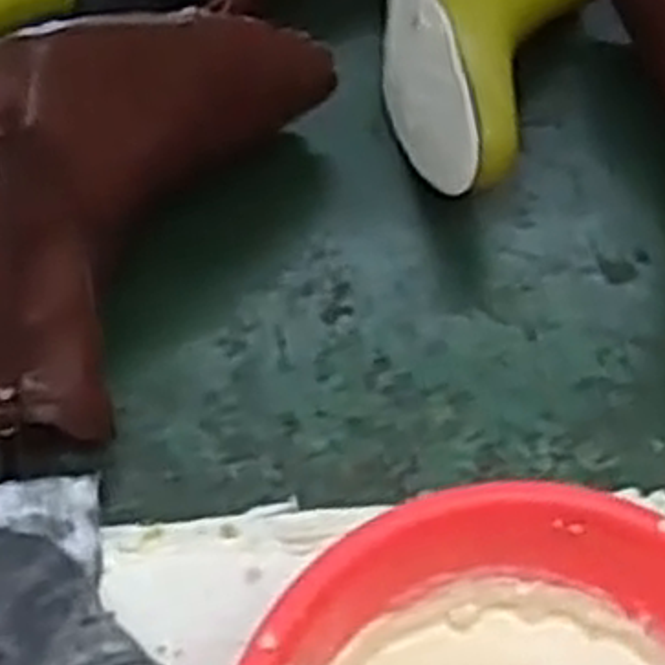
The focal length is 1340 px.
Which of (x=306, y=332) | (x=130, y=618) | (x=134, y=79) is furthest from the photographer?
(x=306, y=332)

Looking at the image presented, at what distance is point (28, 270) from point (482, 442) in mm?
202

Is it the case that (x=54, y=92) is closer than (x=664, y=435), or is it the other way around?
(x=54, y=92)

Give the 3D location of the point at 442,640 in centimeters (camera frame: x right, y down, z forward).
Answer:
(3.9, 10.7, 47.9)

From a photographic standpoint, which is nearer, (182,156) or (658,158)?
(182,156)

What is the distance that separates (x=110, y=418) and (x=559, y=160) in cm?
26.2

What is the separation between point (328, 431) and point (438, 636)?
12.2 centimetres

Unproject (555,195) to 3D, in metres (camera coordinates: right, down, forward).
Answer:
(0.110, -0.067, 0.649)

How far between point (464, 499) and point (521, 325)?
169 mm

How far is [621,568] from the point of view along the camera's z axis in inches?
17.70

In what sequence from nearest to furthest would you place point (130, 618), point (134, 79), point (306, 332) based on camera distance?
point (130, 618)
point (134, 79)
point (306, 332)

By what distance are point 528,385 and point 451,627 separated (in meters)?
0.142

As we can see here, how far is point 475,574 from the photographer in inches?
18.48

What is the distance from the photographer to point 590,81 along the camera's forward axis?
69.2 centimetres

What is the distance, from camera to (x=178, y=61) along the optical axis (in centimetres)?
55.7

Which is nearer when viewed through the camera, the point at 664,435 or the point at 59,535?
the point at 59,535

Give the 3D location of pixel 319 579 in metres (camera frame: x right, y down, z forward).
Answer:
(-0.004, 0.078, 0.434)

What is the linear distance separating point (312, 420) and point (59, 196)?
0.470ft

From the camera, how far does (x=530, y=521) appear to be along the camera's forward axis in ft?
1.473

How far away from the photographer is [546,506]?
0.447 m

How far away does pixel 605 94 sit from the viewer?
0.686 meters

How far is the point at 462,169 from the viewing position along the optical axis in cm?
58.8

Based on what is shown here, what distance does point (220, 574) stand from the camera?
50.3 cm
